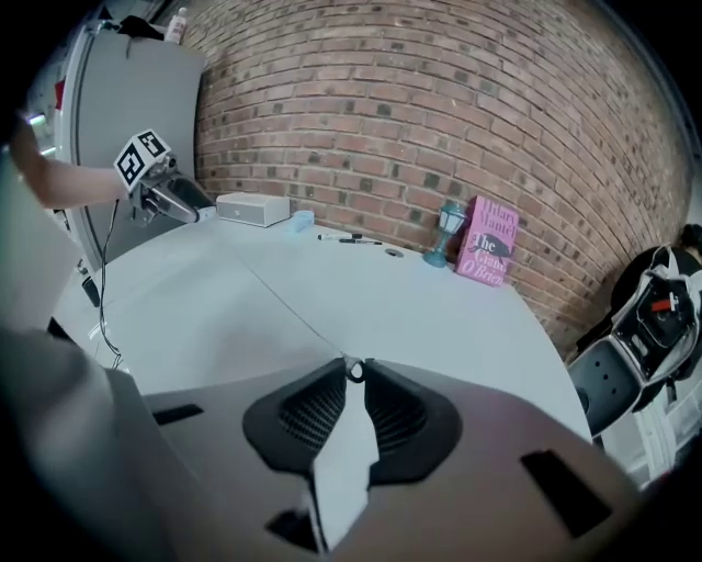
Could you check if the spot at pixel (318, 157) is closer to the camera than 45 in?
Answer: yes
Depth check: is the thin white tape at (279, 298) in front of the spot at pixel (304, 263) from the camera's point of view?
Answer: yes
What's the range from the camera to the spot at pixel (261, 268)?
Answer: 12.4 in
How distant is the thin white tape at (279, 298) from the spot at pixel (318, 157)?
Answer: 18.8 in
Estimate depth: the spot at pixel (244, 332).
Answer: 7.6 in
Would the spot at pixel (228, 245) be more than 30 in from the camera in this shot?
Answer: no
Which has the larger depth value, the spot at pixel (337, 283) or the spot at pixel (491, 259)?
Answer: the spot at pixel (491, 259)
